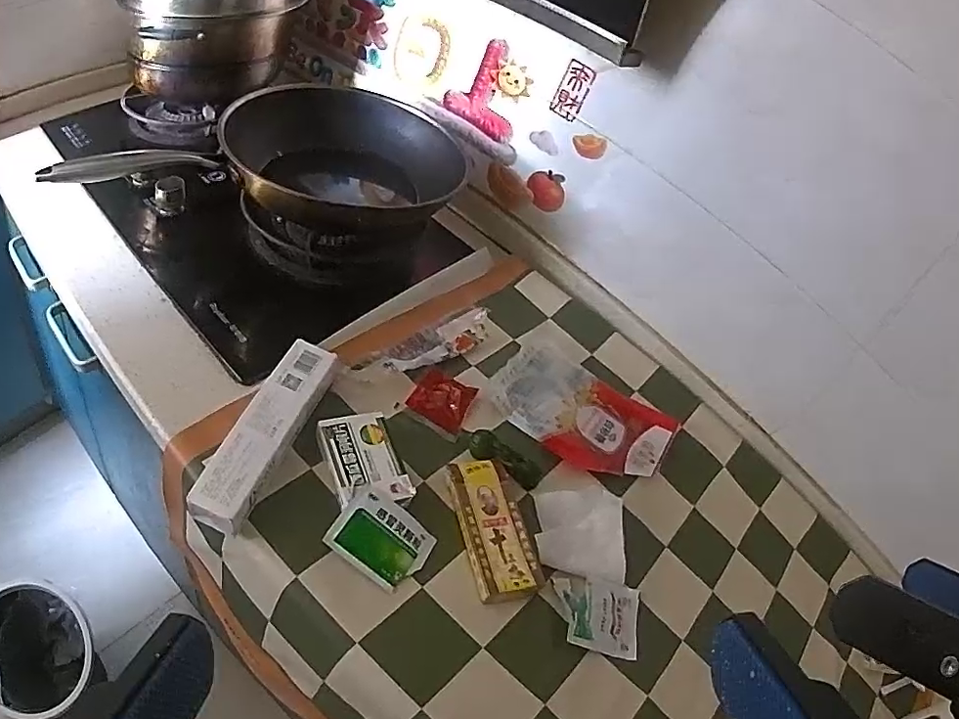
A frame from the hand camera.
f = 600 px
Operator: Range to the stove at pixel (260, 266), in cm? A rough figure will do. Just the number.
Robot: 66
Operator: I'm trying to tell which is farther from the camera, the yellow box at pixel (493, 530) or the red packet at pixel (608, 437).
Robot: red packet
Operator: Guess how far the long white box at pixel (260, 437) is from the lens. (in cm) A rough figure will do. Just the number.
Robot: 50
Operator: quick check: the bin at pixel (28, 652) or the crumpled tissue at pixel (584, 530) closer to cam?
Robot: crumpled tissue
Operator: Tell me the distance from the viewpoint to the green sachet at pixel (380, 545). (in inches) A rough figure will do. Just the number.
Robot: 20
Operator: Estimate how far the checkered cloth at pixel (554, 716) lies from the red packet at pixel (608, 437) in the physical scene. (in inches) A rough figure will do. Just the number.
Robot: 12
